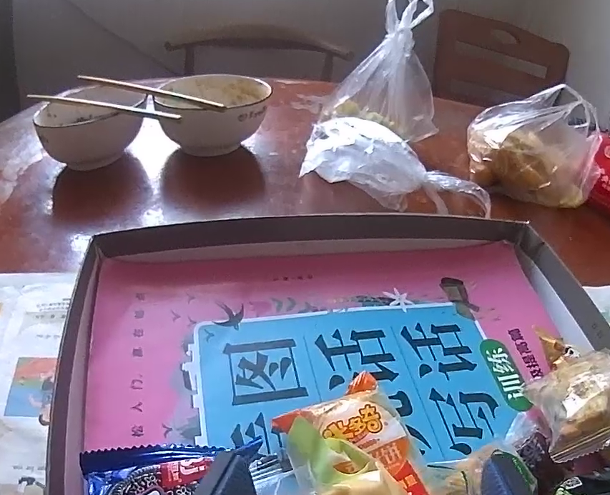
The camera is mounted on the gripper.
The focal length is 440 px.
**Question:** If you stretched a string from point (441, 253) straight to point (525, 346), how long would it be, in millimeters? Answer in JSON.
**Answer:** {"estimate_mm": 89}

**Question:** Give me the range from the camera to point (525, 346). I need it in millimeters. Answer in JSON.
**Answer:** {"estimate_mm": 244}

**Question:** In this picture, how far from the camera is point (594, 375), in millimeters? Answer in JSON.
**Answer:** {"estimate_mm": 170}

